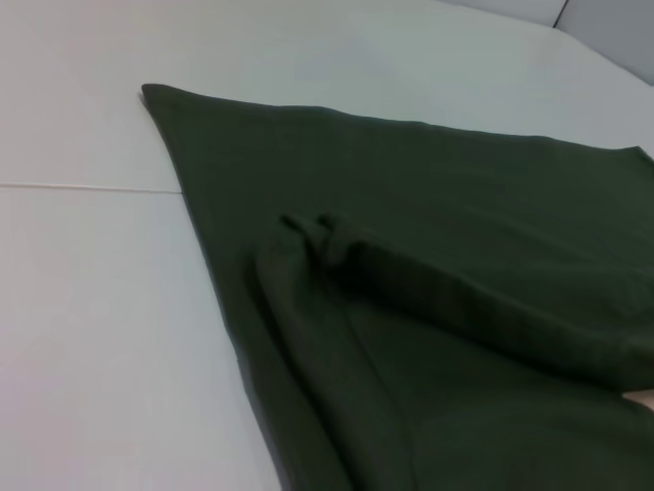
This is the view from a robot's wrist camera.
depth of the spot at x=601, y=174 (inches): 22.8
the spot at x=400, y=363 z-depth (inches): 11.3
the spot at x=651, y=217 rearward offset from the spot at x=121, y=285 (inches): 10.0
point-to-point distance the spot at x=19, y=176–the spot at x=400, y=363 (inches): 8.4
